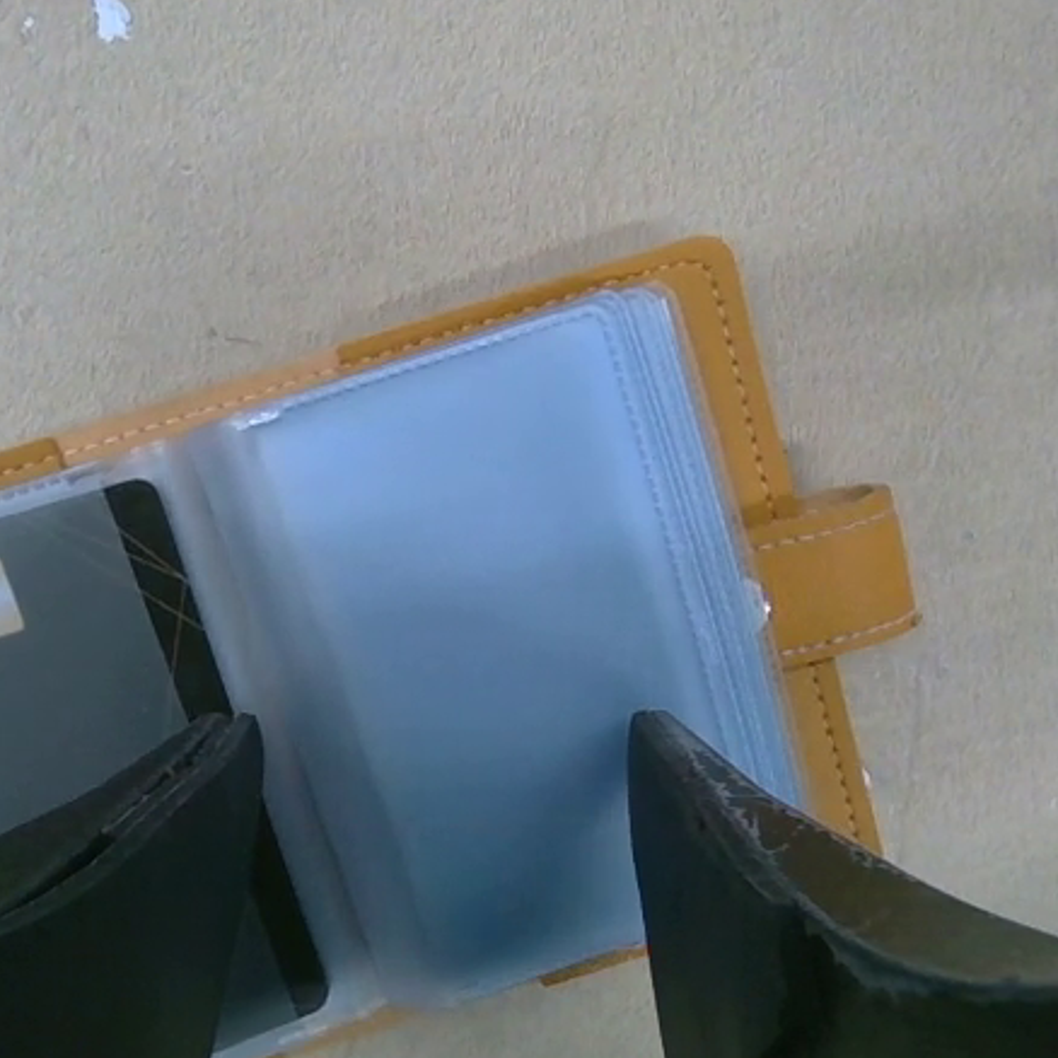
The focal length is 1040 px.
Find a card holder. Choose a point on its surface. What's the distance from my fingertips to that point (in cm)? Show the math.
Where the fingertips would meet: at (439, 739), depth ~ 14.8 cm
Card holder: at (503, 542), depth ~ 13.9 cm
Forward = object depth - fingertip depth = 13.9 - 14.8 = -0.9 cm
Right of the fingertips ~ 0.9 cm
Down from the fingertips ~ -2.8 cm
Straight-line distance = sqrt(forward**2 + right**2 + down**2) = sqrt((-0.9)**2 + 0.9**2 + (-2.8)**2) = 3.1 cm
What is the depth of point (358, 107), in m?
0.150
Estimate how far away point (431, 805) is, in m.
0.147
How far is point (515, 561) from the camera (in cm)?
14.0
